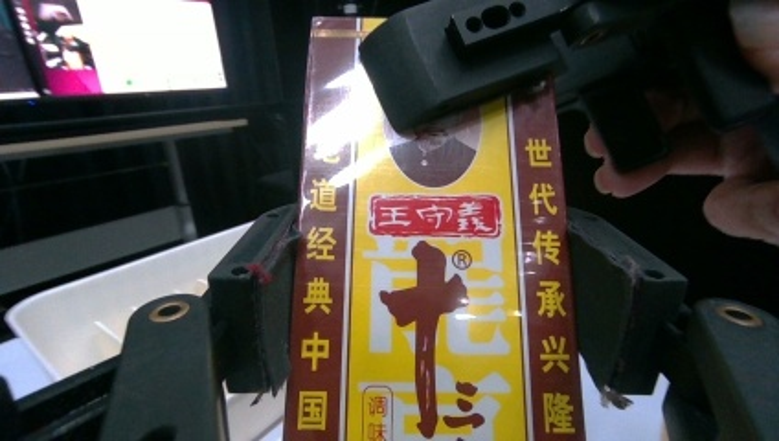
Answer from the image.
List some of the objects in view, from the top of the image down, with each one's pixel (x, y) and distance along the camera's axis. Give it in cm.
monitor screen: [74, 46]; 129.7 cm
white plastic tray: [78, 326]; 27.0 cm

